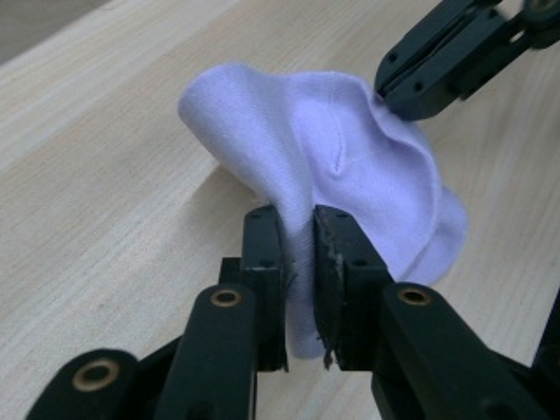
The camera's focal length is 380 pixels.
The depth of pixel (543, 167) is 184 millimeters.
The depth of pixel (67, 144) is 139 millimeters.
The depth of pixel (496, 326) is 145 millimeters.
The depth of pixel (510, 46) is 114 millimeters.
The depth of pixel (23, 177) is 131 millimeters.
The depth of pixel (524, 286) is 154 millimeters.
